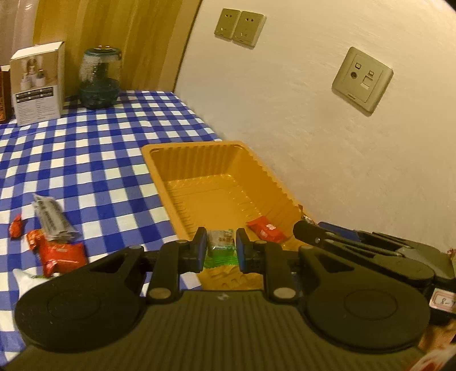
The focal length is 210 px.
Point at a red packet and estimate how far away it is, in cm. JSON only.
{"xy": [265, 230], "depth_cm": 32.8}
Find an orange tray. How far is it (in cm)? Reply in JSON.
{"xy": [199, 159], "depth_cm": 39.6}
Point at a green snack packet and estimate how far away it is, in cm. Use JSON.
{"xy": [221, 246], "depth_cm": 13.3}
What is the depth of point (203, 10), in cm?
52.2
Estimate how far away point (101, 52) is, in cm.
40.0
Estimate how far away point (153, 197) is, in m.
0.344
